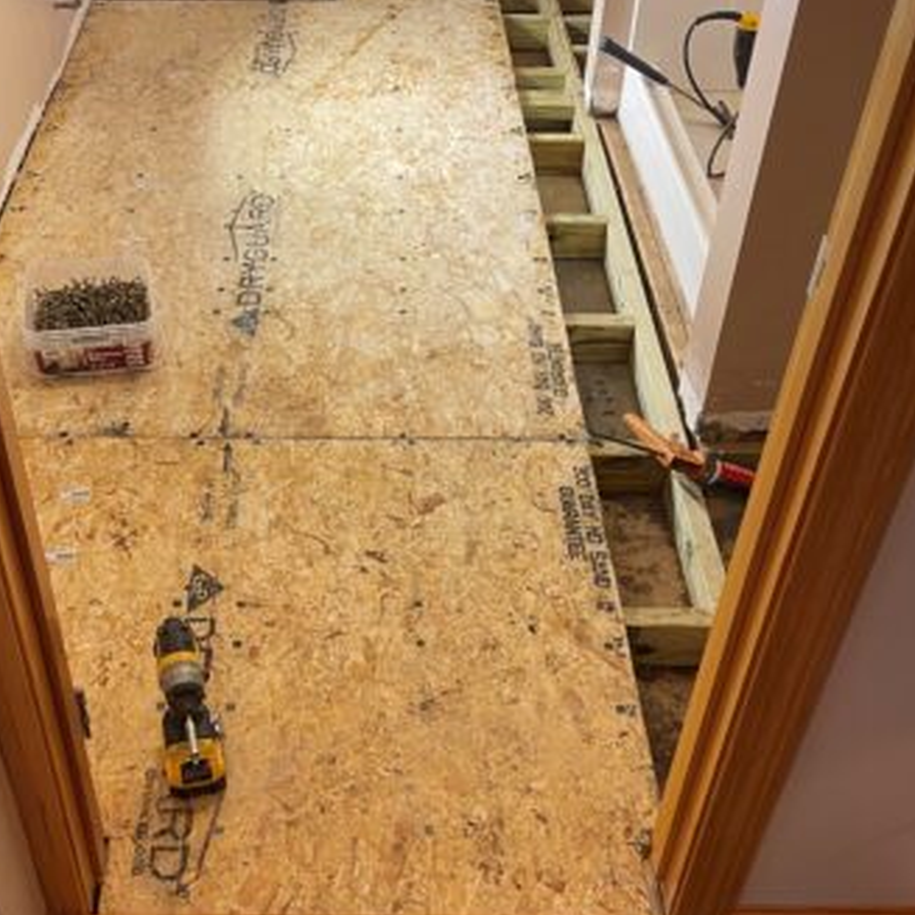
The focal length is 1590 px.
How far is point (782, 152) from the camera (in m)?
1.98
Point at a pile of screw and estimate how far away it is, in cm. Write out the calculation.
Location: (90, 303)
Endpoints: (34, 309), (146, 298)
Apparent span = sqrt((146 - 34)^2 + (309 - 298)^2) = 113 px
Real span ≈ 16.6 cm
Depth = focal length * real span / apparent span = 1590 * 16.6 / 113 = 233.6 cm
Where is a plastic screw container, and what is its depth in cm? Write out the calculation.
Location: (93, 334)
Endpoints: (71, 258), (102, 373)
Apparent span = sqrt((102 - 71)^2 + (373 - 258)^2) = 119 px
Real span ≈ 17.2 cm
Depth = focal length * real span / apparent span = 1590 * 17.2 / 119 = 229.8 cm
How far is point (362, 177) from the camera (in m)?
2.79
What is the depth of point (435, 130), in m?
2.93
